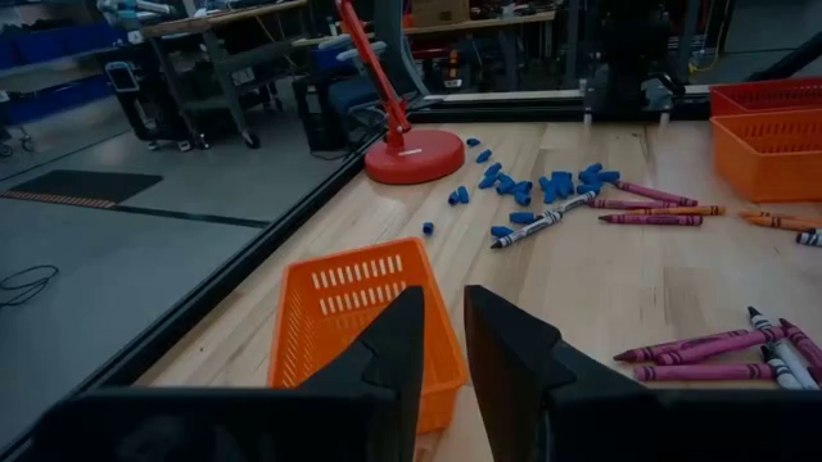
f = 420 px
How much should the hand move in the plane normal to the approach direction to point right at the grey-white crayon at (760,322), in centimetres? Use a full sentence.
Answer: The sideways and vertical offset from the gripper's axis to the grey-white crayon at (760,322) is 22.8 cm right and 9.8 cm down.
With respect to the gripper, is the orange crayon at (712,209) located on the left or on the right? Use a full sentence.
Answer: To bring the tool in line with the orange crayon at (712,209), nudge it right.
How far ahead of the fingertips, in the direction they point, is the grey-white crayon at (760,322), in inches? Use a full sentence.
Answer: The forward offset of the grey-white crayon at (760,322) from the gripper's fingertips along the gripper's axis is 5.9 in.
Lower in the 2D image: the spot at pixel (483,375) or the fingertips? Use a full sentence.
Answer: In the 2D image, the spot at pixel (483,375) appears lower than the fingertips.
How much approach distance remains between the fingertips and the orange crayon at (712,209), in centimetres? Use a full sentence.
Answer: The forward distance from the fingertips along the gripper's pointing direction to the orange crayon at (712,209) is 29.3 cm.
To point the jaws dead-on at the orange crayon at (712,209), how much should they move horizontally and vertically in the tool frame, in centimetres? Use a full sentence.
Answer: To line the gripper up with the orange crayon at (712,209) in its own frame, it should move 28.1 cm right and 5.9 cm down.
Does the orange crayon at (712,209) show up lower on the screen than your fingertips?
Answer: No.
